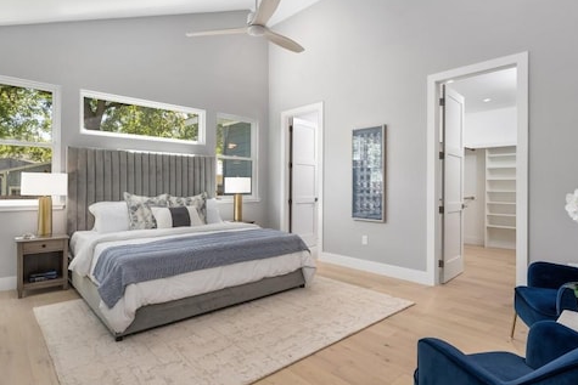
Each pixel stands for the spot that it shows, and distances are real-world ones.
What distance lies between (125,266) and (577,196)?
282 centimetres

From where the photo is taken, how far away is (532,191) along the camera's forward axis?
3294 mm

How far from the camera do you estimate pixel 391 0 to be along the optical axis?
4.37m

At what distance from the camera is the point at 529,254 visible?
3.30 meters

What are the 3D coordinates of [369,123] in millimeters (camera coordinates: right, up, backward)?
(1087, 945, -4627)

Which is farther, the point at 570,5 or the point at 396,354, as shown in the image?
the point at 570,5

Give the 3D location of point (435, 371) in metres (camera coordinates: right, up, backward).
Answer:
(0.51, -0.63, -1.21)

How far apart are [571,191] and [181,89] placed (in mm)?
4880

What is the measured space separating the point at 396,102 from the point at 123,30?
378cm

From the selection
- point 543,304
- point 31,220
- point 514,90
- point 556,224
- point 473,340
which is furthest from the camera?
point 514,90

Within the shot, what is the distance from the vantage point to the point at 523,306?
2348mm

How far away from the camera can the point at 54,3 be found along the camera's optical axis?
11.6ft

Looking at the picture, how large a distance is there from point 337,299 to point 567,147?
8.32 ft

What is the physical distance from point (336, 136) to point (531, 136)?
2.41 m

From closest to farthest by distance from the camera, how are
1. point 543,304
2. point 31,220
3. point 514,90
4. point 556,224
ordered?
1. point 543,304
2. point 556,224
3. point 31,220
4. point 514,90

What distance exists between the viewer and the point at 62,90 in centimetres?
410

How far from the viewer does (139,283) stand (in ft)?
8.44

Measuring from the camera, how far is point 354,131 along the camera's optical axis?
15.7ft

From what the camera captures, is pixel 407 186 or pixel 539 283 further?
pixel 407 186

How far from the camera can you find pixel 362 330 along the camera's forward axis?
9.15ft

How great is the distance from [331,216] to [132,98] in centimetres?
333

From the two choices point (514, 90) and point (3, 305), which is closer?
point (3, 305)

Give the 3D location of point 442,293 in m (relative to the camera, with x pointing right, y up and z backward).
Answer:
(1.69, -1.11, -3.80)
